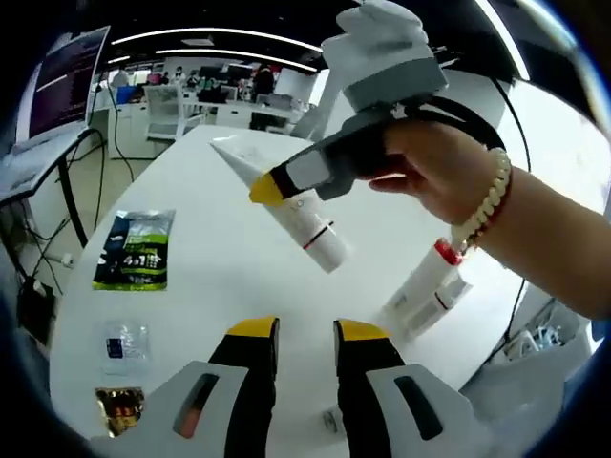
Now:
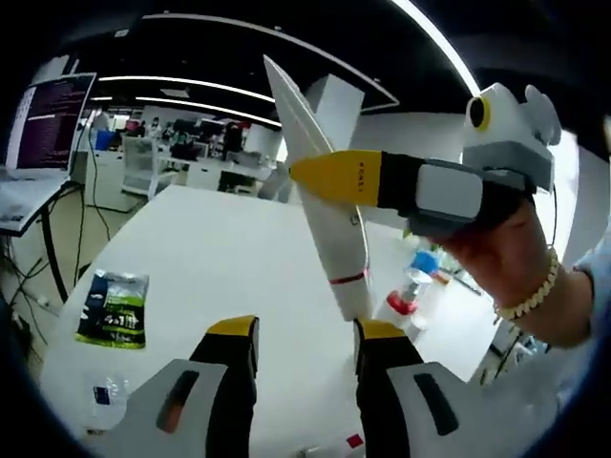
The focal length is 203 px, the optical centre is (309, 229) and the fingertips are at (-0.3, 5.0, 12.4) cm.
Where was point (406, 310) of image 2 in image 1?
[453, 260]
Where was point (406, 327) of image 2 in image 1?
[447, 283]
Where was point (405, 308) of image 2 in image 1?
[453, 257]
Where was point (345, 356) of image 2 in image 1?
[379, 305]
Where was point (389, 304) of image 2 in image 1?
[438, 251]
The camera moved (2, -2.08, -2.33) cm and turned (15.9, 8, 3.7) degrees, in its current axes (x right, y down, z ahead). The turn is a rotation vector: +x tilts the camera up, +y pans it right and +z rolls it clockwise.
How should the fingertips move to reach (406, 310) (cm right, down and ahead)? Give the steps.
Match in image 1: (453, 260)
Lens distortion: too large to triangulate
Depth ≈ 20.9 cm
Right of the camera ≈ 11.6 cm
Down from the camera ≈ 9.7 cm
From the fingertips = (right, down, depth) − fingertips = (11.6, 9.7, 20.9) − (-0.3, 5.0, 12.4) = (11.9, 4.7, 8.5) cm
Between the fingers? no
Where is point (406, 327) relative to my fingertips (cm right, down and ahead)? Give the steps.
Match in image 1: (447, 283)
Lens distortion: too large to triangulate
Depth ≈ 20.2 cm
Right of the camera ≈ 11.6 cm
Down from the camera ≈ 11.8 cm
From the fingertips = (right, down, depth) − fingertips = (11.6, 11.8, 20.2) − (-0.3, 5.0, 12.4) = (11.9, 6.8, 7.8) cm
Between the fingers? no
